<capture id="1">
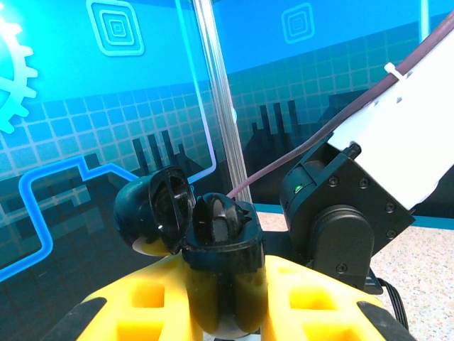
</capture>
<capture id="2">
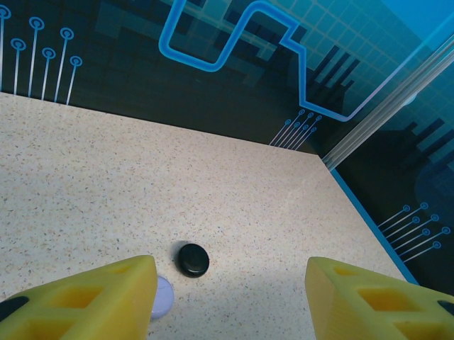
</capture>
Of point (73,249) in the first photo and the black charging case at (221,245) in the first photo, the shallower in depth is the black charging case at (221,245) in the first photo.
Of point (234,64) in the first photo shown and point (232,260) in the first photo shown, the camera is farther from point (234,64) in the first photo shown.
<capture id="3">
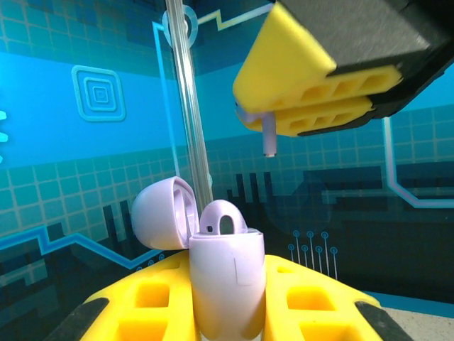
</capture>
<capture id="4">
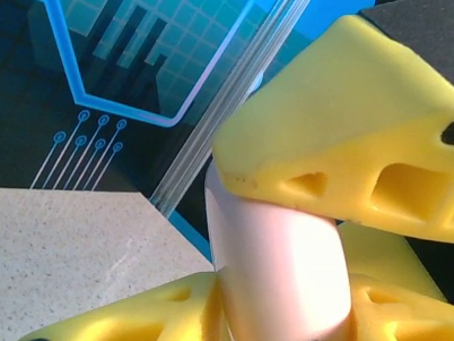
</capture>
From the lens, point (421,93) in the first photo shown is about 15.1 centimetres away.
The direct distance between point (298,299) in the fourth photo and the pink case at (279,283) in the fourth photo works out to 0.4 centimetres.
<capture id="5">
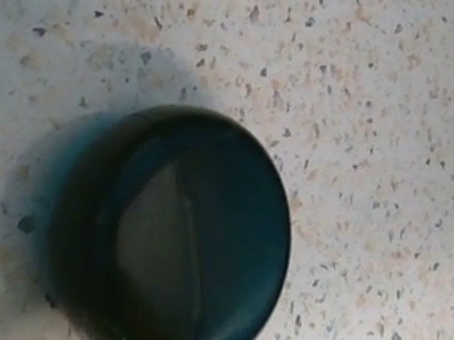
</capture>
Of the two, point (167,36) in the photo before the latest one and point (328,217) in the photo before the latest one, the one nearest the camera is point (328,217) in the photo before the latest one.
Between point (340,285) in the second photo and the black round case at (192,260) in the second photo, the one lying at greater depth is the black round case at (192,260) in the second photo.
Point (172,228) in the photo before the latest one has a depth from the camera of 78.4 centimetres.
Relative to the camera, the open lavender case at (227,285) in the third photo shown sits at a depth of 6.4 centimetres.
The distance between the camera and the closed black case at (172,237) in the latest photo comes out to 10.2 centimetres.
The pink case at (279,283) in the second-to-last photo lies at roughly 7.0 centimetres from the camera.
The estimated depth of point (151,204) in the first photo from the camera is 8.2 centimetres.
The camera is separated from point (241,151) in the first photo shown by 86.8 centimetres.
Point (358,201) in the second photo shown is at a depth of 85.4 centimetres.
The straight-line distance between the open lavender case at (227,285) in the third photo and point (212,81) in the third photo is 77.2 centimetres.
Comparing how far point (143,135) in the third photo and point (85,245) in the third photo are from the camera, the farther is point (143,135) in the third photo.
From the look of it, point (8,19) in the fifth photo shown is 10.1 centimetres from the camera.
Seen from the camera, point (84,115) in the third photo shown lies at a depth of 56.5 centimetres.
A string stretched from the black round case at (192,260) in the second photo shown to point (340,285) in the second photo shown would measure 33.5 centimetres.
